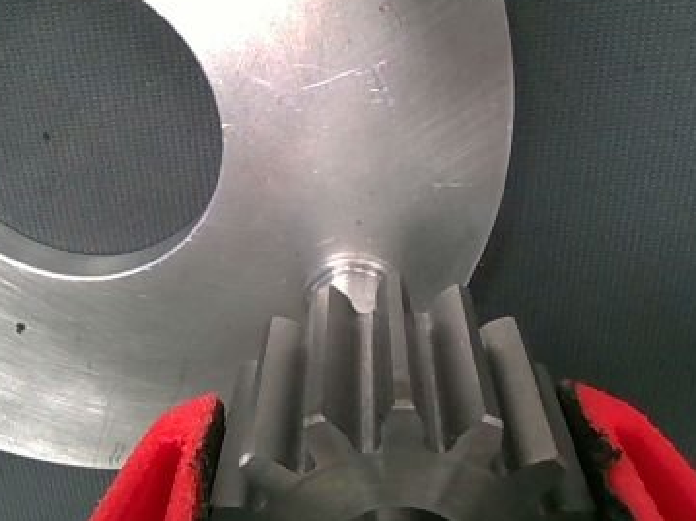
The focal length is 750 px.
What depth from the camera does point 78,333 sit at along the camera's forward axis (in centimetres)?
12.9

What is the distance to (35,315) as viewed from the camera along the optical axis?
12.8 centimetres

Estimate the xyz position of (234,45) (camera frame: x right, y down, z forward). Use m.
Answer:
(-0.016, -0.031, 0.105)

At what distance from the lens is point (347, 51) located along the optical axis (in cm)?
10.5

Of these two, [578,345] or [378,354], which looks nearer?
[378,354]

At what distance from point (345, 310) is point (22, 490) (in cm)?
10.2

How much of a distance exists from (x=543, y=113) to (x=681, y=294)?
42mm

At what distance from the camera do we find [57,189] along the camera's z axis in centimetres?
12.4

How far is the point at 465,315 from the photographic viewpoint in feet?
0.296

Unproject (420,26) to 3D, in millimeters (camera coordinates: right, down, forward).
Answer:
(10, -33, 104)

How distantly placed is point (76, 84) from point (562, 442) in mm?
88

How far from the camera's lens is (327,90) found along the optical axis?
108mm

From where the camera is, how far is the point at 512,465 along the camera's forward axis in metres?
0.077

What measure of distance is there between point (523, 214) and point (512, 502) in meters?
0.058

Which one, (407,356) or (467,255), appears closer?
(407,356)

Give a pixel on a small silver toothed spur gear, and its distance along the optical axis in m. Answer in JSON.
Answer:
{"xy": [382, 500], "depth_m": 0.078}

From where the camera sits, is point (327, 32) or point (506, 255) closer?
point (327, 32)

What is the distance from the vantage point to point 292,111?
0.360 ft
